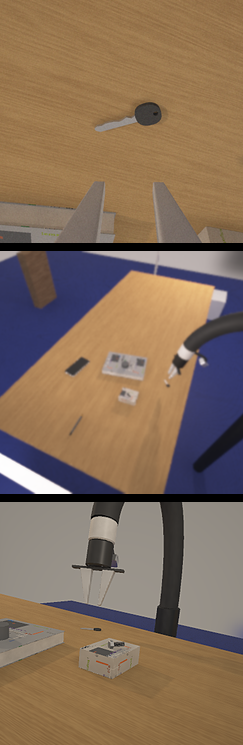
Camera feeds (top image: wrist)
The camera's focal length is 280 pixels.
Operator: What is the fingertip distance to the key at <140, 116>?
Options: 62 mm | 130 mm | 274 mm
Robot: 62 mm
